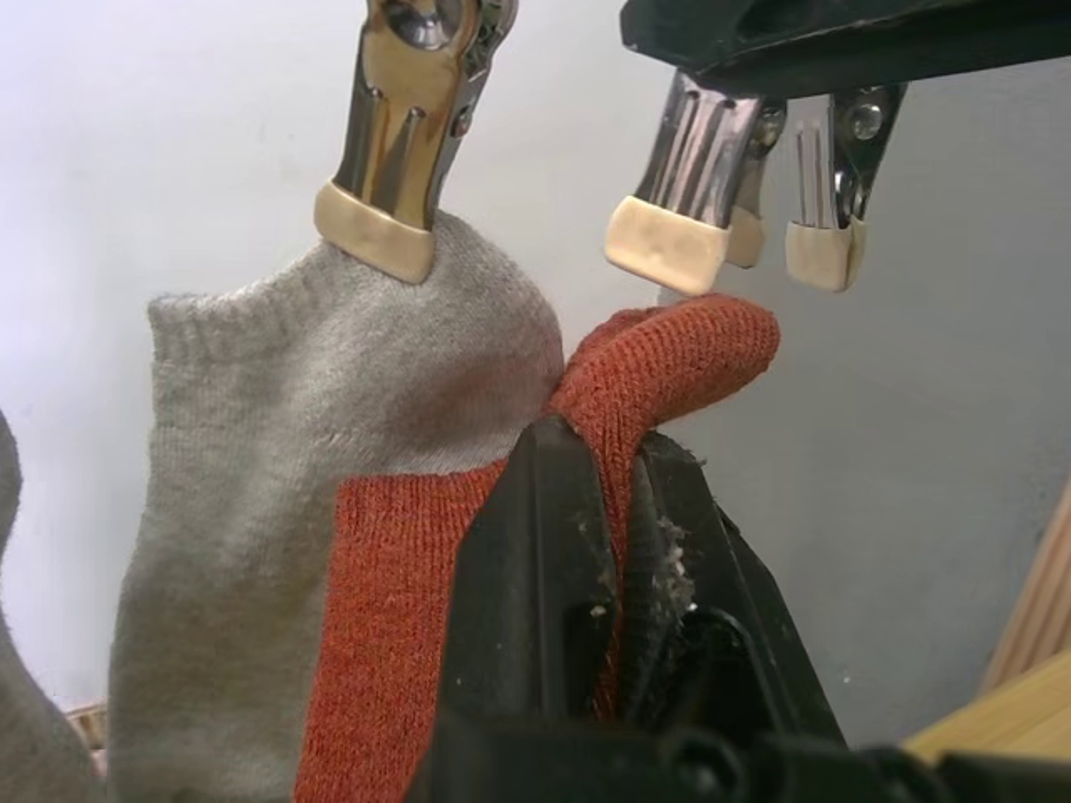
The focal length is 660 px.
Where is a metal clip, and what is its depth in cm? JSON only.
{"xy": [842, 143], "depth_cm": 12.4}
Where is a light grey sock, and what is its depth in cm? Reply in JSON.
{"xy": [313, 377], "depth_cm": 10.3}
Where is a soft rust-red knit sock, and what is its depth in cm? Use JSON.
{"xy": [653, 367], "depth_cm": 9.0}
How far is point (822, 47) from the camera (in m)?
0.08
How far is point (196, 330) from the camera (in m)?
0.10
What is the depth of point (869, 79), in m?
0.08
